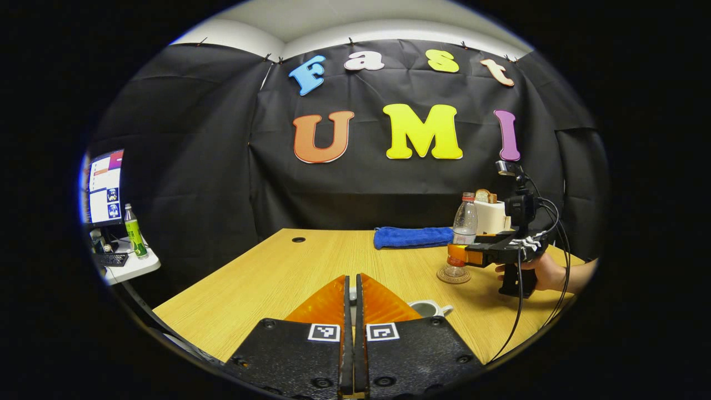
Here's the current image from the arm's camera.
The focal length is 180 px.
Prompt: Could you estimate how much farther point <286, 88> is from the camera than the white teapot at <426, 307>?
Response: 21.4 in

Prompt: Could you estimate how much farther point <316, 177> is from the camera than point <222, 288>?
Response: 19.1 in

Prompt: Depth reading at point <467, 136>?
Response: 23.9 in

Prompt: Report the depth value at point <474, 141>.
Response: 23.7 in

